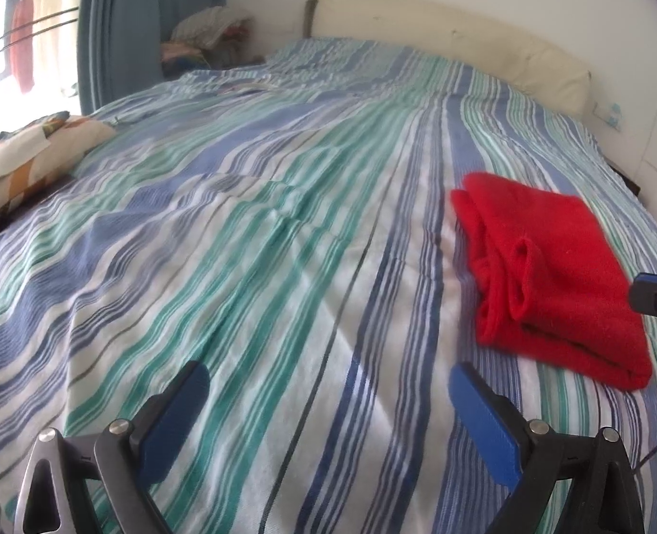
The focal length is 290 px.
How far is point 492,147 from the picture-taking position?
0.468 metres

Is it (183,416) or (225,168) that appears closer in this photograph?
(183,416)

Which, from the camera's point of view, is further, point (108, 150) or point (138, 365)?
point (108, 150)

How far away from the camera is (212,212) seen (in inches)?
8.79

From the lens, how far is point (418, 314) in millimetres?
169

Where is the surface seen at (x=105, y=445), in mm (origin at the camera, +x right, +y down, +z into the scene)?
(-57, 44, 48)

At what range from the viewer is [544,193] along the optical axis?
0.918ft

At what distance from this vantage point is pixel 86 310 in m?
0.141

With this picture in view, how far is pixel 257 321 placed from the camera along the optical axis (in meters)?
0.153

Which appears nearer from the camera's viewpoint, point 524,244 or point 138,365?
point 138,365

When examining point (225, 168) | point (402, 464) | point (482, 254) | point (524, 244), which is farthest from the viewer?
point (225, 168)

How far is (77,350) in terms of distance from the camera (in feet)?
0.390

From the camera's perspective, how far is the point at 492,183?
264mm

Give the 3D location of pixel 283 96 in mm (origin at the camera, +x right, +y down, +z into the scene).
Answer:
(-99, -385, 579)

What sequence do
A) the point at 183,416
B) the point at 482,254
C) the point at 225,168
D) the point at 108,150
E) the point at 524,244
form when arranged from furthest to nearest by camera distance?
the point at 108,150 → the point at 225,168 → the point at 482,254 → the point at 524,244 → the point at 183,416

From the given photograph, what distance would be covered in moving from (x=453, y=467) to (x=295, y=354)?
9.6cm

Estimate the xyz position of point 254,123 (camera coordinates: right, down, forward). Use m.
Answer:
(-0.114, -0.226, 0.413)

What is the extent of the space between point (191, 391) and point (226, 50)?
218.2 centimetres

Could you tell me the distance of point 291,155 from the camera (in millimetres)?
311

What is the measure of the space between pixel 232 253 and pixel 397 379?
130 millimetres

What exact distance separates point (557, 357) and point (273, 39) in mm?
2212

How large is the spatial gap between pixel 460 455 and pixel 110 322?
0.669ft
